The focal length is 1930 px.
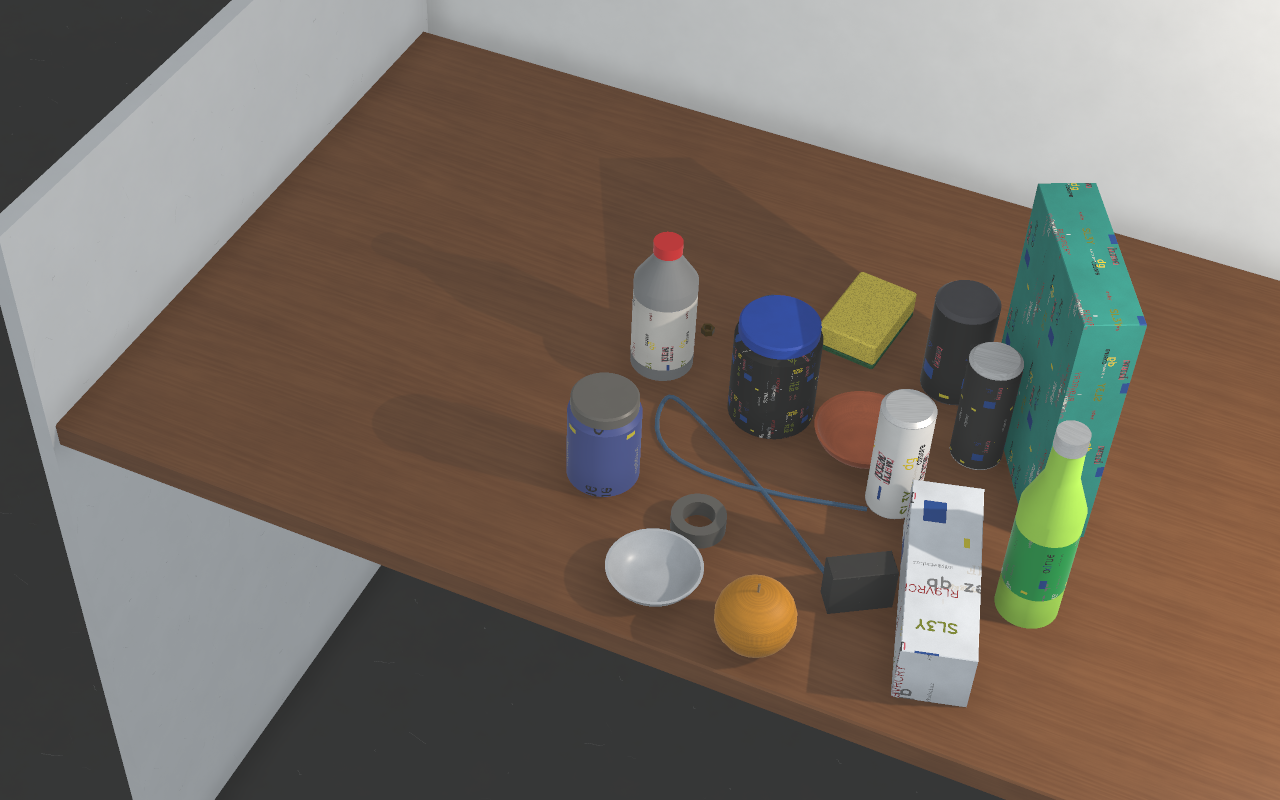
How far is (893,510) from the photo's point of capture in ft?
6.133

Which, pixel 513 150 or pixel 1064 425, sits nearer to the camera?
pixel 1064 425

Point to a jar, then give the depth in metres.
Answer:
(604,434), 1.824 metres

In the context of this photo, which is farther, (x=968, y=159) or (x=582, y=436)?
(x=968, y=159)

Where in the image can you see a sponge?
(867, 319)

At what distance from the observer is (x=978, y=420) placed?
1883mm

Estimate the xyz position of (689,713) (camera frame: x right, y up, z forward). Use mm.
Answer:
(70, -441, 2713)

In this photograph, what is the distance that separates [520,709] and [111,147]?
1.131 metres

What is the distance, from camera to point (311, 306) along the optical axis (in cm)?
207.1

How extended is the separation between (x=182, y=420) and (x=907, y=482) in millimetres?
727

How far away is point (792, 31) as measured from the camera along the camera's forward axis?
223.5cm

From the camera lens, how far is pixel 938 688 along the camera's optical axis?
171.3 cm

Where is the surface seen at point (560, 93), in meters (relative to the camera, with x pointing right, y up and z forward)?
(-0.097, 0.375, 2.359)

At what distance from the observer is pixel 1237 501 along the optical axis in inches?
75.45

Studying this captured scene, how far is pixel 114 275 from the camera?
1949 millimetres

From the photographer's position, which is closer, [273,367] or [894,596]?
[894,596]

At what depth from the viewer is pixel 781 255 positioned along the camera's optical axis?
84.97 inches

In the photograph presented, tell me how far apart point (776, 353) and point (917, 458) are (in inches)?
6.71

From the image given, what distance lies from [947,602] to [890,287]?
1.524 ft
